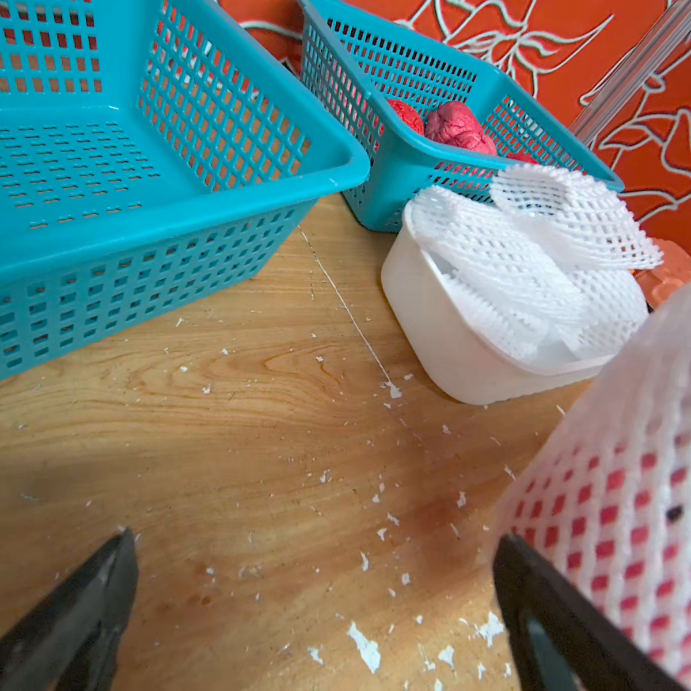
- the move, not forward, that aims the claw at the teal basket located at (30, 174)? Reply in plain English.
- Jog 19.0 cm left and 6.1 cm up.
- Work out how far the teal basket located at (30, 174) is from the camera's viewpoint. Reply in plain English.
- Close to 25.5 cm.
